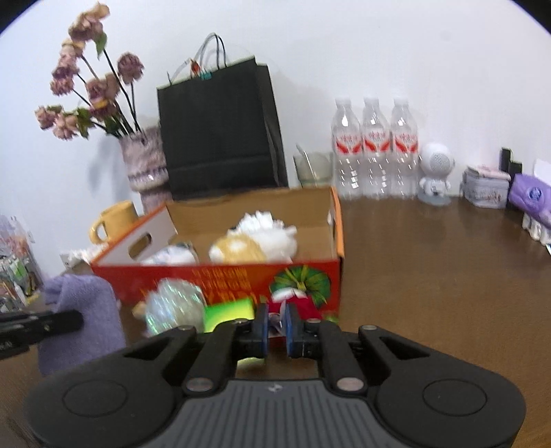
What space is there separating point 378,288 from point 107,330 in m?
0.29

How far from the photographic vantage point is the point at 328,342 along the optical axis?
0.08 m

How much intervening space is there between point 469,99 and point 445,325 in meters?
0.54

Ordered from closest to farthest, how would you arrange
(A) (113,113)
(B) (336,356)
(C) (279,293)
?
1. (B) (336,356)
2. (C) (279,293)
3. (A) (113,113)

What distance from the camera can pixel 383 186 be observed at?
0.53 metres

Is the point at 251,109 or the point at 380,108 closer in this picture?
the point at 251,109

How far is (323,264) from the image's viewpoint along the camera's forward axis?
22.6 centimetres

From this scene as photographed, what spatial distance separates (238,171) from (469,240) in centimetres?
45.0

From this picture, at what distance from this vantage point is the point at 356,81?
0.45m

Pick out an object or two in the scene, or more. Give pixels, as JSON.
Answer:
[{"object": "red flower", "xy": [302, 307]}]

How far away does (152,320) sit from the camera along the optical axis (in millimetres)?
216

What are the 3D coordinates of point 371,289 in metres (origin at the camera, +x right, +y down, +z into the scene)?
(0.111, 0.048, 0.282)

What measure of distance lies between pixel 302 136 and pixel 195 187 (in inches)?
10.48

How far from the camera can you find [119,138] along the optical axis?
1.677 feet

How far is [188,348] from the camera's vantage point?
0.08 meters

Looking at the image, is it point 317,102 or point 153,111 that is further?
point 153,111

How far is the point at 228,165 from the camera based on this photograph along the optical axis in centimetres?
49.7

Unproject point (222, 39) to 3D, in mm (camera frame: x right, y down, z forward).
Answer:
(-128, -499, 450)
